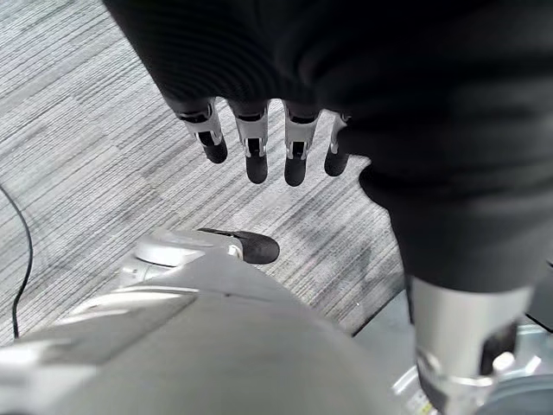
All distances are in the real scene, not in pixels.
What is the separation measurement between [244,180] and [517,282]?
0.508 m

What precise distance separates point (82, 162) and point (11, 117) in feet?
0.433

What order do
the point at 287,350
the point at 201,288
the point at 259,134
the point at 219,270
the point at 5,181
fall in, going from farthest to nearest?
the point at 5,181
the point at 219,270
the point at 201,288
the point at 259,134
the point at 287,350

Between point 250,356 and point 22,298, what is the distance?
1.826ft

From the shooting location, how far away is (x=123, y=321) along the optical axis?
11.8cm

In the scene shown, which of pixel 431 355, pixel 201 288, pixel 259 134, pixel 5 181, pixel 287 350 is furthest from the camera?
pixel 5 181

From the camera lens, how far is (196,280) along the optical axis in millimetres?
190

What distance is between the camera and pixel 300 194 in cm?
56.8

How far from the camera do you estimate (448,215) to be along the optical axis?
55 millimetres

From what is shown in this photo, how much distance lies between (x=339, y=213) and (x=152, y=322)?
1.671ft

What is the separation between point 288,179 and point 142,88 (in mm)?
464

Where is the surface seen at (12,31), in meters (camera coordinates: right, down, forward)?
(-0.463, -0.328, 0.452)

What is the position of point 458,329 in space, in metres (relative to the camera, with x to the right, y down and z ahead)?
(0.045, 0.027, 0.069)

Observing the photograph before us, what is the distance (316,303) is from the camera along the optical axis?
57.7cm

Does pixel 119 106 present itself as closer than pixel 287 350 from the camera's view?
No

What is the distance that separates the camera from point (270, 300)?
152mm

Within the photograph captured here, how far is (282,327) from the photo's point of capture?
4.65 inches

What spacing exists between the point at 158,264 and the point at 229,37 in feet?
0.810

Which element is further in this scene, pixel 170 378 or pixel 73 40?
pixel 73 40

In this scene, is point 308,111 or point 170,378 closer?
point 170,378

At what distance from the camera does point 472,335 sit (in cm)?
6.9

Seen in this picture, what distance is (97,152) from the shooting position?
485mm

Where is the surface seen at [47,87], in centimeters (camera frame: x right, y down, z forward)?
(-40.6, -23.4, 46.7)
